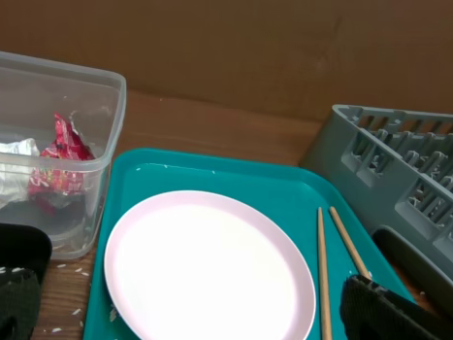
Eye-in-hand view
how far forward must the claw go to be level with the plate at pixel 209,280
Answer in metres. 0.142 metres from the fingertips.
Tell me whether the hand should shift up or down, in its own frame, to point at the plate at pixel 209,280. Move down.
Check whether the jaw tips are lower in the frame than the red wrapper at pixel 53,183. Yes.
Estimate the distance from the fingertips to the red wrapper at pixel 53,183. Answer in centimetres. 16.7 centimetres away.
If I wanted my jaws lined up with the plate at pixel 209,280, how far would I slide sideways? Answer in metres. Looks like 0.016 metres to the right.
